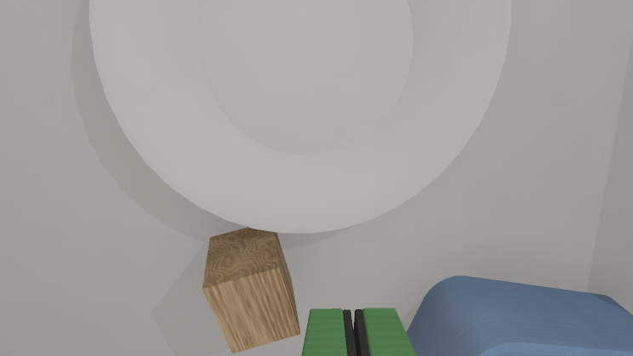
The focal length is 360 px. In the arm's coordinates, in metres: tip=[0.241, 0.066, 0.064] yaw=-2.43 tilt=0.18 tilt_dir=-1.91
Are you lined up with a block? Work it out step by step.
Block: at (250, 288)
Going straight down, the gripper lands at: (300, 172)
Offset right in the image ≈ -0.027 m
Offset up in the image ≈ -0.041 m
Image right, in the arm's axes = (cos(yaw), sin(yaw)) = (cos(-2.43), sin(-2.43)) = (-0.757, -0.653)
Image up, in the arm's axes = (-sin(yaw), cos(yaw)) = (0.653, -0.757)
Move = offset right · image right + offset up · image up = -0.027 · (-0.757, -0.653) + (-0.041) · (0.653, -0.757) = (-0.006, 0.049) m
Target = tip + move = (0.241, 0.066) + (-0.006, 0.049) = (0.235, 0.115) m
Length of the move = √((-0.006)² + 0.049²) = 0.049 m
Lined up (within 0.02 m)? 0.049 ≥ 0.02, so no
